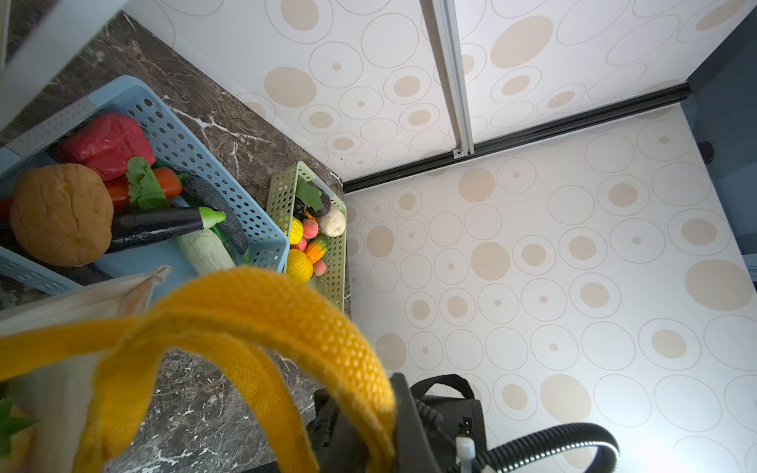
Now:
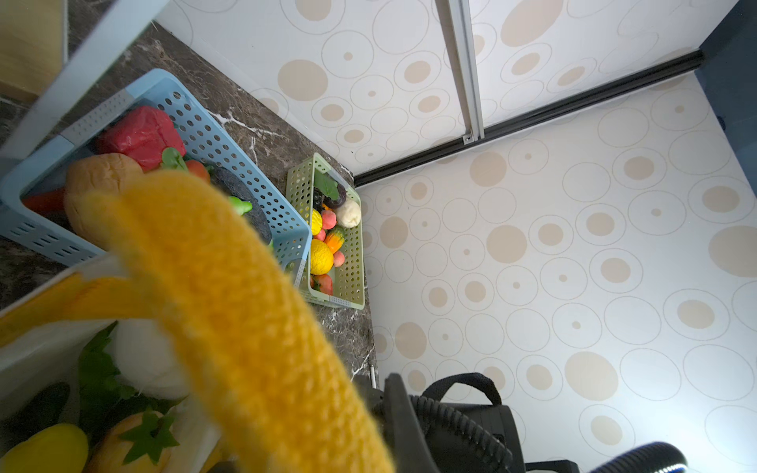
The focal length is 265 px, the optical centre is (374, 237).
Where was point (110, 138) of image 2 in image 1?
[70, 146]
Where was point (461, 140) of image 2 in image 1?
[452, 154]
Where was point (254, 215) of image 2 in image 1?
[228, 224]
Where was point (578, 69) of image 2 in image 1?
[568, 93]
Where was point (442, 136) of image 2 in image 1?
[433, 149]
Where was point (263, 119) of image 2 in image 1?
[247, 124]
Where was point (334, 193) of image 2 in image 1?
[316, 203]
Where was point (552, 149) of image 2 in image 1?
[539, 169]
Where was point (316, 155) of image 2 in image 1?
[300, 163]
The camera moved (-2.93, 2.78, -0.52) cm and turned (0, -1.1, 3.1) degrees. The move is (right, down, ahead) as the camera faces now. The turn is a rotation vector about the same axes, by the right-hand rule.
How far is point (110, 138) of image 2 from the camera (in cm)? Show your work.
Same point in image 1: (70, 146)
Lens distortion: small
Without the rotation = (70, 146) rotated by (0, 1.1, -3.1) degrees = (77, 164)
Disparity in x = 77 − 110 = -33 px
Pixels from centre = 77 − 374 = -297 px
Depth = (focal length × move right − pixels from centre × move ahead) / disparity = (265 × (-2.93) − (-297) × (-0.52)) / (-33) = (-776.45 − 154.44) / (-33) = -930.89 / (-33) = 28.2 cm
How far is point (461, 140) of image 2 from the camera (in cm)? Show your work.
Same point in image 1: (452, 154)
Lens distortion: small
Without the rotation = (452, 154) rotated by (0, 1.1, -3.1) degrees = (453, 149)
Disparity in y = 149 − 140 = 9 px, too small to triangulate
Depth ≈ 84.6 cm
